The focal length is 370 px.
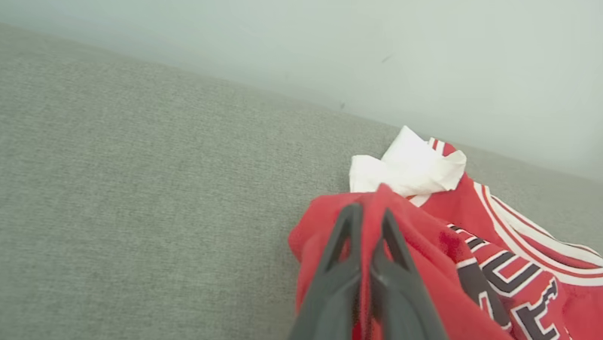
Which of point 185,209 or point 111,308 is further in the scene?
point 185,209

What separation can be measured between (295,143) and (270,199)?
2.79 inches

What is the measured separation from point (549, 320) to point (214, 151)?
24.6 centimetres

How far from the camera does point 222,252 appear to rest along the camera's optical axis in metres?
0.208

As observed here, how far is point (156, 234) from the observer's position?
205 millimetres

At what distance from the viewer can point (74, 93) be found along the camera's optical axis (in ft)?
0.891

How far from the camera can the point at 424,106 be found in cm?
56.0

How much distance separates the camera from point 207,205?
22.9 centimetres

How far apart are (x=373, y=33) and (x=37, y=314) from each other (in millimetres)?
456

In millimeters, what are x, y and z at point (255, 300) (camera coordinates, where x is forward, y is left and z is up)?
(192, 24, -69)

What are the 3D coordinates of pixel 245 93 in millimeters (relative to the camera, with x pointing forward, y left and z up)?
(345, 49, 69)

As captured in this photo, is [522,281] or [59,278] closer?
[59,278]

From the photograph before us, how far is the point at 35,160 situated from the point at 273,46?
0.341 m

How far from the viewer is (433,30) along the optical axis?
1.584ft

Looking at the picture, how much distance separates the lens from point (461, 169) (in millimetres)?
308

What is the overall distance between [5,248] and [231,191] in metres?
0.114

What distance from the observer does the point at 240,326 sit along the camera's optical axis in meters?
0.181

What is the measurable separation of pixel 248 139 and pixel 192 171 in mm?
57

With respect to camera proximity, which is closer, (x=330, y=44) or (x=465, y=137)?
(x=330, y=44)

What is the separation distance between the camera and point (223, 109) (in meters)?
0.312

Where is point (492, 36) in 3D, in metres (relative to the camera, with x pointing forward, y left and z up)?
(0.485, -0.264, 0.186)

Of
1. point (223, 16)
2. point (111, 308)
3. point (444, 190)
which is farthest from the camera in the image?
point (223, 16)

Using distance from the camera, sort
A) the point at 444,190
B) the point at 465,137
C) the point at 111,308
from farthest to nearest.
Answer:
the point at 465,137 > the point at 444,190 > the point at 111,308
